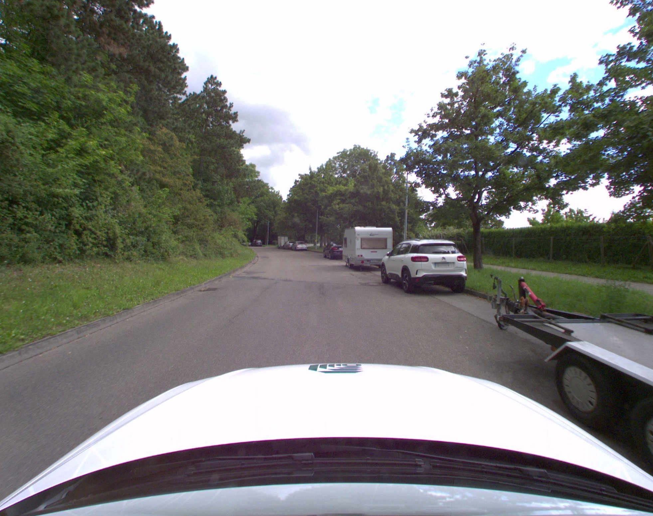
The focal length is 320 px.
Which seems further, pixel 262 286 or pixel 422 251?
pixel 262 286

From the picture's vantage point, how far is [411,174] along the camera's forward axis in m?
15.4

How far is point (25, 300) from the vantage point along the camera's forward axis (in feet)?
20.0

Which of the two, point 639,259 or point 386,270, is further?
point 639,259

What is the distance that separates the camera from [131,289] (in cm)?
827

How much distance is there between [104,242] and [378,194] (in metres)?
20.3

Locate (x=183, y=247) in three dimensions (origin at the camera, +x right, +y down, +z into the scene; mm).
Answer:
(-6982, -549, 15891)

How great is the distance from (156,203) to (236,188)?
14.0 metres

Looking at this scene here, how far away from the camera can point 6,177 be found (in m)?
6.91

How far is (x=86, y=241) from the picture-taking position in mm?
8969

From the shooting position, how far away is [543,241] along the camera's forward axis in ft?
66.7

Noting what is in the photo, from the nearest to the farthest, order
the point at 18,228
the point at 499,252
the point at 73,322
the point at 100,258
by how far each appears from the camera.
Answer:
the point at 73,322 → the point at 18,228 → the point at 100,258 → the point at 499,252

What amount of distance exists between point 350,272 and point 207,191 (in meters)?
15.6

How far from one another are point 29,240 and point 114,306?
282cm

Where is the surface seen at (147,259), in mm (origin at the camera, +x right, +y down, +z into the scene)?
(-6523, 45, 11908)

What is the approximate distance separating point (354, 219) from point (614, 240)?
16.9 m

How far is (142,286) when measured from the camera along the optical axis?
8784 mm

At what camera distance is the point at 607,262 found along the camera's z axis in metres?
16.1

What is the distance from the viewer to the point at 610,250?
16113 millimetres

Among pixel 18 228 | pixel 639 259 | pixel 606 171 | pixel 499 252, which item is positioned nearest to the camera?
pixel 606 171

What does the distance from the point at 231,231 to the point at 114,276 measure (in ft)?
45.0

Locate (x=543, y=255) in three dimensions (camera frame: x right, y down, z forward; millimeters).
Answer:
(13948, -173, 20550)

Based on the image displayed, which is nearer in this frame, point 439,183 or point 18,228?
point 18,228
